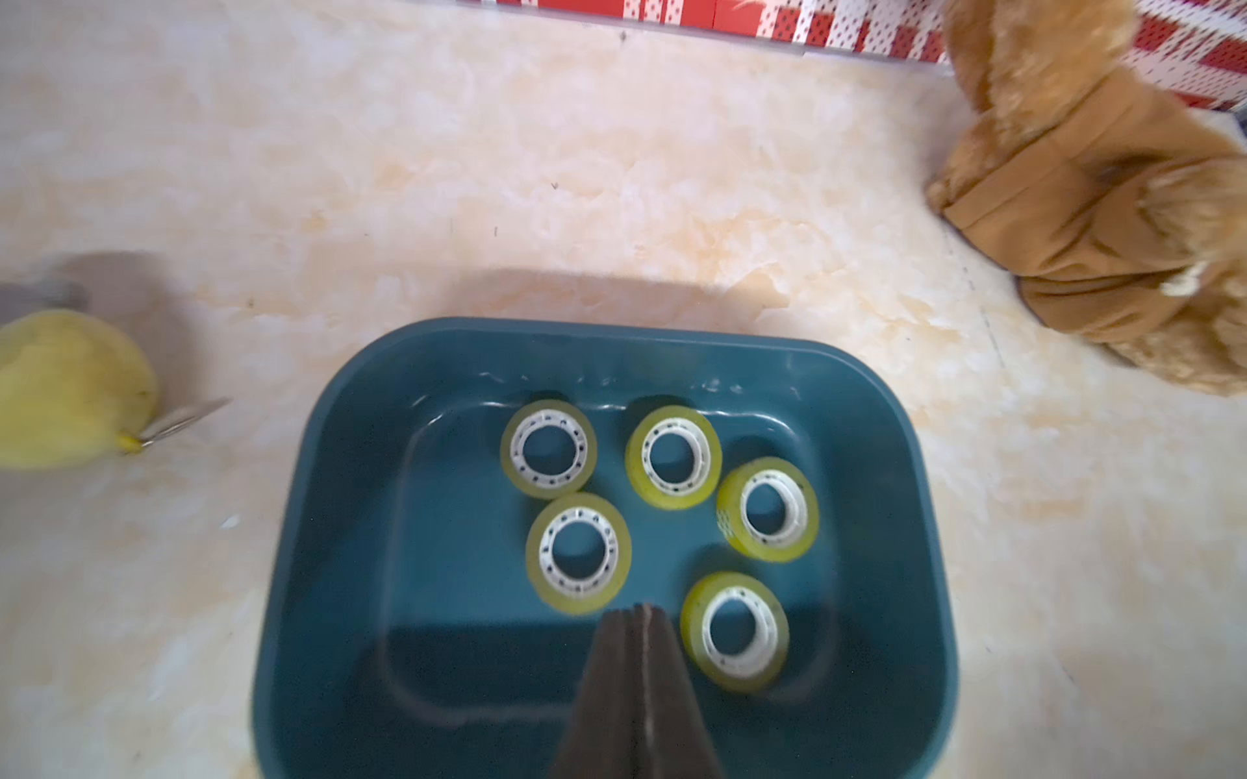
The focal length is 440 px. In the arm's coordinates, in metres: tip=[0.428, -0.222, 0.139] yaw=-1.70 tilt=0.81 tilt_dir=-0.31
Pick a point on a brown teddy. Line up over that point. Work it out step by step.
Brown teddy: at (1088, 185)
Going straight down, the gripper lands at: (586, 587)
Gap right in the picture ≈ 0.266 m
Gap up in the picture ≈ 0.191 m
Picture right, in the arm's axes = (cos(yaw), sin(yaw)) = (cos(-1.70), sin(-1.70)) = (-0.129, -0.992)
Picture up, in the arm's axes = (-sin(yaw), cos(yaw)) = (0.992, -0.129)
Move = gap right × picture right + gap up × picture up = 0.266 × (-0.129, -0.992) + 0.191 × (0.992, -0.129) = (0.155, -0.289) m
Target = tip + move = (0.428, -0.222) + (0.155, -0.289) = (0.583, -0.511) m
Length of the move = √(0.155² + (-0.289)²) = 0.328 m
Lined up already (within 0.02 m)? 0.328 ≥ 0.02, so no
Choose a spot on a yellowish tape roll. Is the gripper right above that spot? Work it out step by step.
Yellowish tape roll: at (742, 672)
Going straight down, the gripper lands at: (586, 587)
Gap right in the picture ≈ 0.071 m
Gap up in the picture ≈ -0.034 m
Picture right, in the arm's axes = (cos(yaw), sin(yaw)) = (cos(-1.70), sin(-1.70)) = (-0.129, -0.992)
Picture up, in the arm's axes = (-sin(yaw), cos(yaw)) = (0.992, -0.129)
Move = gap right × picture right + gap up × picture up = 0.071 × (-0.129, -0.992) + (-0.034) × (0.992, -0.129) = (-0.043, -0.066) m
Target = tip + move = (0.428, -0.222) + (-0.043, -0.066) = (0.385, -0.288) m
Length of the move = √((-0.043)² + (-0.066)²) = 0.079 m
Lined up (within 0.02 m)? 0.079 ≥ 0.02, so no
